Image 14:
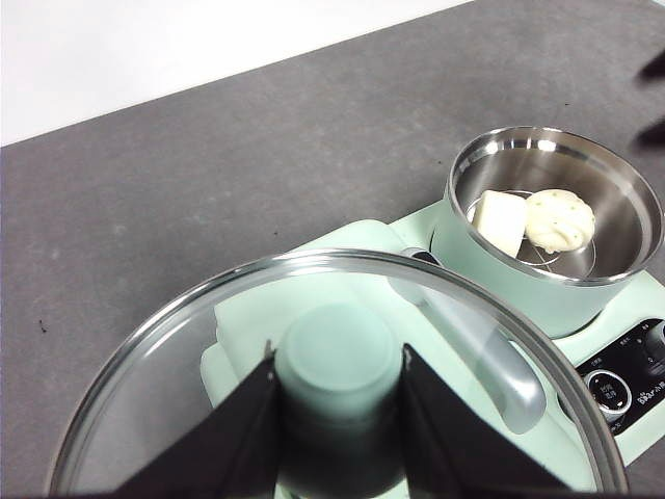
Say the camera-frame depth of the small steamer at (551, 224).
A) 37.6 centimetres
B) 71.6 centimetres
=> A) 37.6 centimetres
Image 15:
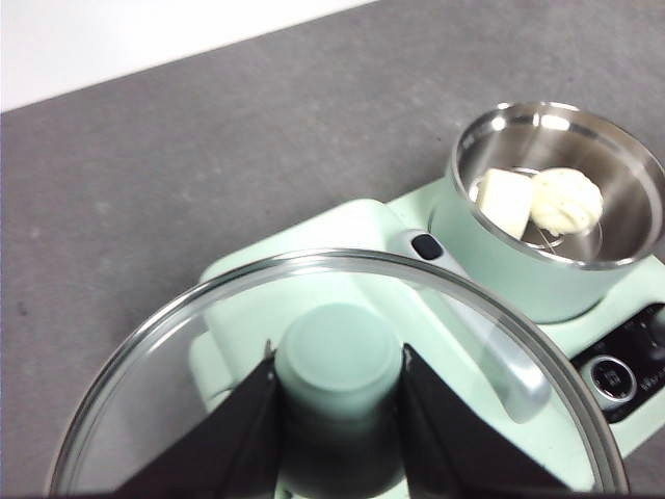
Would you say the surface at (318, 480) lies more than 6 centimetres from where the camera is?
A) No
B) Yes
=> B) Yes
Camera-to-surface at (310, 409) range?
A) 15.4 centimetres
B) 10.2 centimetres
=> B) 10.2 centimetres
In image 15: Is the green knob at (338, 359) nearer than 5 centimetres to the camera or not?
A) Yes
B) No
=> B) No
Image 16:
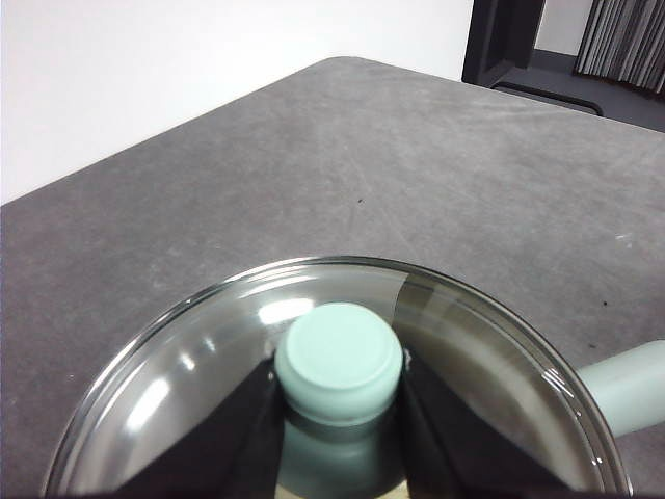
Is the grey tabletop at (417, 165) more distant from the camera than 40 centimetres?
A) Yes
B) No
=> A) Yes
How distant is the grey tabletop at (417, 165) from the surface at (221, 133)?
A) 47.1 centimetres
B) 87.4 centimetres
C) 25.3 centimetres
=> C) 25.3 centimetres
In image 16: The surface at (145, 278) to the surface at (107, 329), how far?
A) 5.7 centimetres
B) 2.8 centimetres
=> A) 5.7 centimetres
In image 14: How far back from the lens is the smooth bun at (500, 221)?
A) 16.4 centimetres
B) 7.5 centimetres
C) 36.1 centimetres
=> C) 36.1 centimetres
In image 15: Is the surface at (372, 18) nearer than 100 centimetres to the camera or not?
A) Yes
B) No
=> A) Yes
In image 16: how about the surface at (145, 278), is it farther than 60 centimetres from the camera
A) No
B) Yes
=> A) No
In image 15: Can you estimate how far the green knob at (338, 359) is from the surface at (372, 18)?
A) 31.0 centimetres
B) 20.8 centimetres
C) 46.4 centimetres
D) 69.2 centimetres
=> D) 69.2 centimetres
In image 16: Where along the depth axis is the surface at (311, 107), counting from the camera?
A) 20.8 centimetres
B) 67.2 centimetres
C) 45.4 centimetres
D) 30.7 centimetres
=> B) 67.2 centimetres
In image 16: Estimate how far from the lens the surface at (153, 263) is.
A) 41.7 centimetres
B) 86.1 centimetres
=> A) 41.7 centimetres
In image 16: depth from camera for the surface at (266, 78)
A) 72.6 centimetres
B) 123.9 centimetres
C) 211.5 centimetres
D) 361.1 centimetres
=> A) 72.6 centimetres
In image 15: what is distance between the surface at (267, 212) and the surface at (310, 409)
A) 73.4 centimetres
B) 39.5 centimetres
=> B) 39.5 centimetres
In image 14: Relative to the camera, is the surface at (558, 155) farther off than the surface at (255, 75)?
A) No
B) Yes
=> A) No
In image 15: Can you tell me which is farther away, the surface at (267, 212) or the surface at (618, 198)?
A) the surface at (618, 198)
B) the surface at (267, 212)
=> B) the surface at (267, 212)
